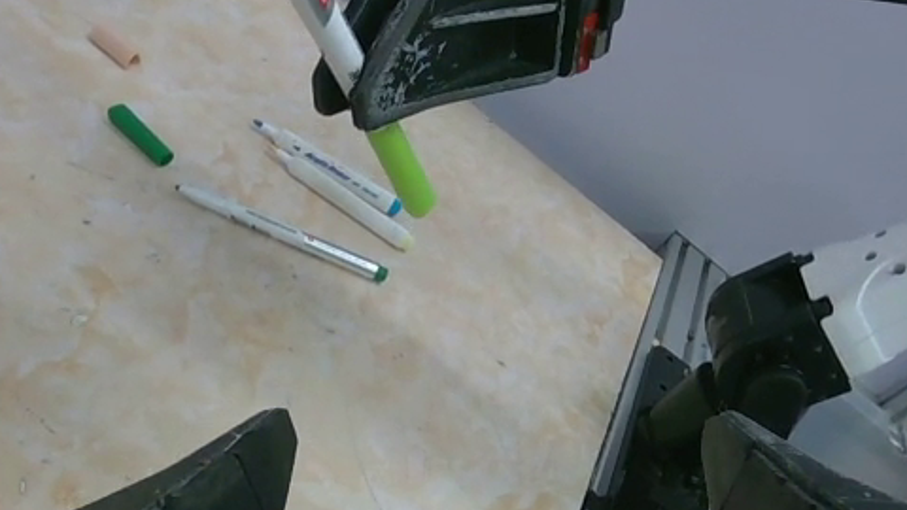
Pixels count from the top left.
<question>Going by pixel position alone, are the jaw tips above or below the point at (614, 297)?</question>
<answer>Below</answer>
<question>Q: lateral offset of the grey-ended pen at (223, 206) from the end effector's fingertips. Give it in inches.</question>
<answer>left by 6.3</answer>
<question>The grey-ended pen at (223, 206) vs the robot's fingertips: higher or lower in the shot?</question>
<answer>Higher</answer>
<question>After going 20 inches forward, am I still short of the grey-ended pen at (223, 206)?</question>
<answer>No</answer>
